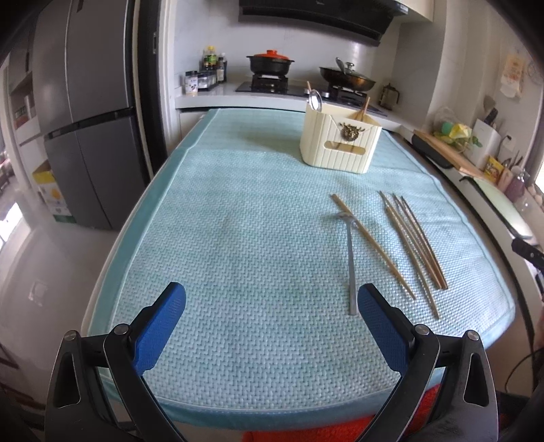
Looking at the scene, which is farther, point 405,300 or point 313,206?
point 313,206

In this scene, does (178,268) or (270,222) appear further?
(270,222)

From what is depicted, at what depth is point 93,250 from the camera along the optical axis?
1047 millimetres

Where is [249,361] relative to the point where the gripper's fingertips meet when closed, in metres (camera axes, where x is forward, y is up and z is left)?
(0.042, -0.097, 0.020)

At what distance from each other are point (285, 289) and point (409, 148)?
2.834ft

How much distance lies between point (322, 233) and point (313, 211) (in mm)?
49

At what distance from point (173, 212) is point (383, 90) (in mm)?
1515

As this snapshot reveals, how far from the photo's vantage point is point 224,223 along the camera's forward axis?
0.994ft

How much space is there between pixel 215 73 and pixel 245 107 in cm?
44.6

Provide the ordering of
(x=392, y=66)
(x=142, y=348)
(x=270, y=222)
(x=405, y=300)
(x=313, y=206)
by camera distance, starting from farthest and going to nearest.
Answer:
(x=392, y=66) > (x=313, y=206) > (x=270, y=222) > (x=405, y=300) > (x=142, y=348)

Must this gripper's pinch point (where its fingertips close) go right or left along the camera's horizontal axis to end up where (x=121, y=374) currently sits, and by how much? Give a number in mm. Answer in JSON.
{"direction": "left", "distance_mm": 47}

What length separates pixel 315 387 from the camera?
0.156m

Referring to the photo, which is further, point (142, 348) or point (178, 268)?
point (178, 268)

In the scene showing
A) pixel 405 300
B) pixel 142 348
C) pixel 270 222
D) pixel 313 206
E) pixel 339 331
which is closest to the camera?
pixel 142 348

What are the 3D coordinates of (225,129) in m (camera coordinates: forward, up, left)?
(0.582, 0.291, 0.134)

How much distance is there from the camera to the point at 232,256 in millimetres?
263

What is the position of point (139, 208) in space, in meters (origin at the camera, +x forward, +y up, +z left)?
(0.310, 0.028, 0.224)

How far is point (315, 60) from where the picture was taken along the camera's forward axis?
3.391 feet

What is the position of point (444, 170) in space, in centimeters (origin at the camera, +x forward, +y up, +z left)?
(54.6, 19.6, -62.8)

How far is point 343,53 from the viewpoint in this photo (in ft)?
3.214

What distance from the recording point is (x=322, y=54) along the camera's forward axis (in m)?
1.001

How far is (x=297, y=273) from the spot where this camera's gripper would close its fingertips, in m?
0.130

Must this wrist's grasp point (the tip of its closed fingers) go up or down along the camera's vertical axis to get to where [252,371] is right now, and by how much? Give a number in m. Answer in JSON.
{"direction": "down", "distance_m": 0.104}

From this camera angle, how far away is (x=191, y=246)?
0.881ft

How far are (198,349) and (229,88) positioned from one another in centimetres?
106.2

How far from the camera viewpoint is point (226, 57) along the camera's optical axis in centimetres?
100.1

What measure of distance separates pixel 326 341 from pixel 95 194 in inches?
54.72
